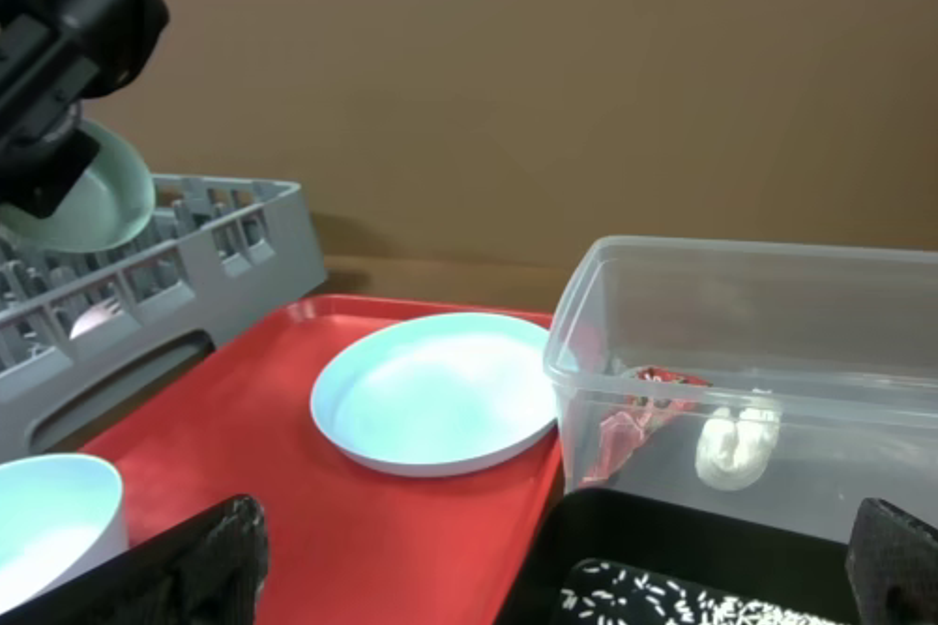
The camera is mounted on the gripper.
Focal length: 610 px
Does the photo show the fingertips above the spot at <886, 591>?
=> yes
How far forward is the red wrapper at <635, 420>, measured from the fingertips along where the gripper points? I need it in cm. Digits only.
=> 16.4
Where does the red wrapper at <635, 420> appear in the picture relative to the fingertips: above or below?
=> above
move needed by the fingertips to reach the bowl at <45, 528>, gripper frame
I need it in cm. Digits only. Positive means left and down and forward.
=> (26.8, 16.6, 16.3)
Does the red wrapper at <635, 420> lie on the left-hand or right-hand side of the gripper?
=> right
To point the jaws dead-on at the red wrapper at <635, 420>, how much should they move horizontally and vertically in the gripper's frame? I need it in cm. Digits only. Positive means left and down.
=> (-3.5, 9.6)
